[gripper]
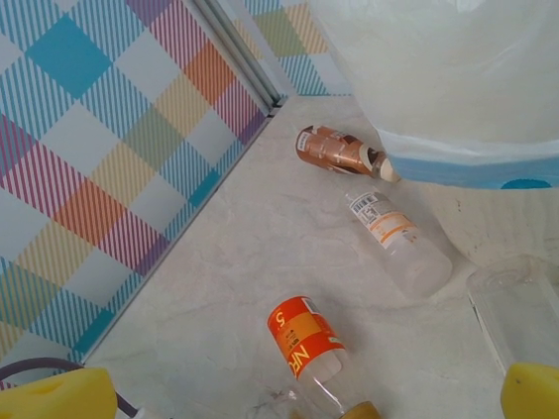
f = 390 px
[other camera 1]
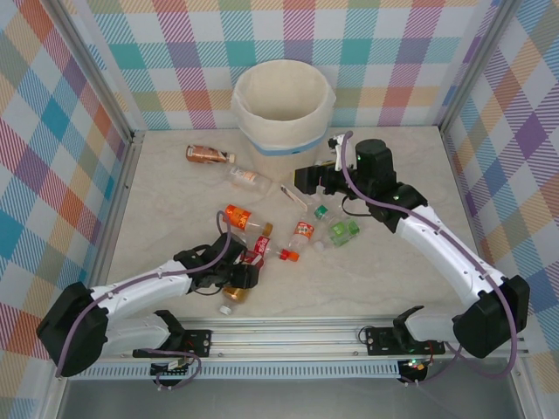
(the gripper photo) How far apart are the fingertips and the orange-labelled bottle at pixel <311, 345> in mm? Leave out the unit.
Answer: 293
